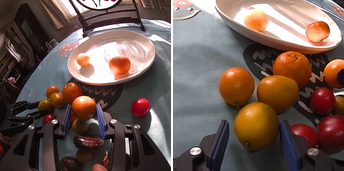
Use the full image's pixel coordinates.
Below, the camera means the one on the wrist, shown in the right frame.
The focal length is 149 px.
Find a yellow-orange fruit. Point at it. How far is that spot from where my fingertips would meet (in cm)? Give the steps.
Where the fingertips would meet: pixel (253, 124), depth: about 13.1 cm
Yellow-orange fruit: pixel (256, 129), depth: about 10.7 cm
Ahead = object depth - fingertip depth = 10.7 - 13.1 = -2.4 cm
Right of the fingertips: about 0.2 cm
Down from the fingertips: about -0.2 cm
Distance = sqrt(ahead^2 + right^2 + down^2) = sqrt((-2.4)^2 + 0.2^2 + (-0.2)^2) = 2.4 cm
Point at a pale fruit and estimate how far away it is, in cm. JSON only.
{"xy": [256, 19], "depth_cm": 20.8}
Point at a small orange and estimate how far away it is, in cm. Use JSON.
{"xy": [318, 31], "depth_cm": 21.9}
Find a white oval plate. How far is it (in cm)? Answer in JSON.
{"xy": [229, 1], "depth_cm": 27.3}
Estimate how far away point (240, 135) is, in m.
0.11
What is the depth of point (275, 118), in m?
0.12
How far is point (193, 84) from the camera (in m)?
0.16
